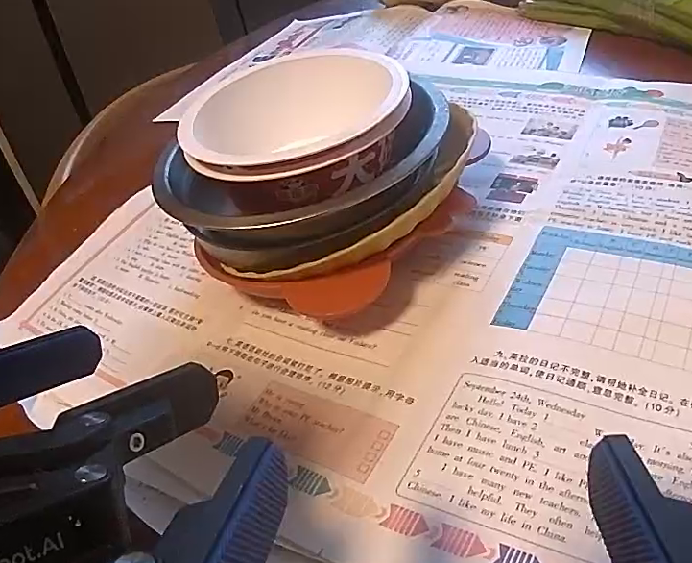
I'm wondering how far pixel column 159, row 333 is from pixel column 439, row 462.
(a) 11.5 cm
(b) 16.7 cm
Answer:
(b)
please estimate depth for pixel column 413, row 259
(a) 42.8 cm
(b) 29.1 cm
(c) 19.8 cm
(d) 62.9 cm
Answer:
(b)
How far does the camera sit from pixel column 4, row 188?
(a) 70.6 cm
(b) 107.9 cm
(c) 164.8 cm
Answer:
(c)
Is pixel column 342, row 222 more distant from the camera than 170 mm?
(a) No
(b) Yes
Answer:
(b)
